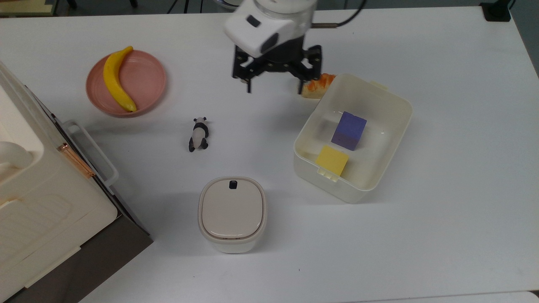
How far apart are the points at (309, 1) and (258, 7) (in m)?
0.066
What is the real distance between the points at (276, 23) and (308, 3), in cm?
4.7
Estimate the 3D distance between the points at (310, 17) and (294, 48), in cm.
5.5
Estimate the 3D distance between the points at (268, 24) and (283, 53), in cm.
7.4
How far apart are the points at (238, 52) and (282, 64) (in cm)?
7.3
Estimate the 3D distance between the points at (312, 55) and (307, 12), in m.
0.116
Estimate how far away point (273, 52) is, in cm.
55.2
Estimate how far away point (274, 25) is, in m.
0.482
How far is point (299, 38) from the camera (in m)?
0.539
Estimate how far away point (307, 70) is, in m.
0.648
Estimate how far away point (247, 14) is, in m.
0.493
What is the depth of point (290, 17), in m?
0.484
